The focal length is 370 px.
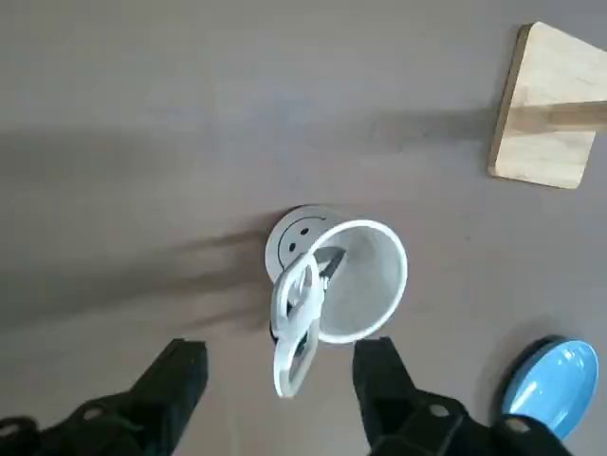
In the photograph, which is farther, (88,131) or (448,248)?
(448,248)

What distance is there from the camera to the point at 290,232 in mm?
315

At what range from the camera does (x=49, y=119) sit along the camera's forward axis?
0.802 ft

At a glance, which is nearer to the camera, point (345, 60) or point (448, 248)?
point (345, 60)

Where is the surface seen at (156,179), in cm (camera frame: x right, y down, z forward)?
(-11.4, -4.0, 28.0)

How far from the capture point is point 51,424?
292 mm

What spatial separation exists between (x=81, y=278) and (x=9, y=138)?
4.19 inches

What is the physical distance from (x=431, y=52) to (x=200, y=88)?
22.0cm

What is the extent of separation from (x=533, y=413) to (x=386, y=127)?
0.516 m

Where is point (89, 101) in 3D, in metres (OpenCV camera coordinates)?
(-0.150, -0.090, 0.251)

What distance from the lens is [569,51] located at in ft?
1.316

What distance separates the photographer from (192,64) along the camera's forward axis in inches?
10.64

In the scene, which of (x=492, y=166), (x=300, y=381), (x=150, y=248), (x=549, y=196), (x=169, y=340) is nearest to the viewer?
(x=300, y=381)

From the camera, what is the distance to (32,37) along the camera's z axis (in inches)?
9.11

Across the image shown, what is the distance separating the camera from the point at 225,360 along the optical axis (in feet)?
1.114

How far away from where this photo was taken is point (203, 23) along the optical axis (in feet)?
0.875

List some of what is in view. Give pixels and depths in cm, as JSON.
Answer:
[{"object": "mug", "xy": [359, 279], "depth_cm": 32.8}]

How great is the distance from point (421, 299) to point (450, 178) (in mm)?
140
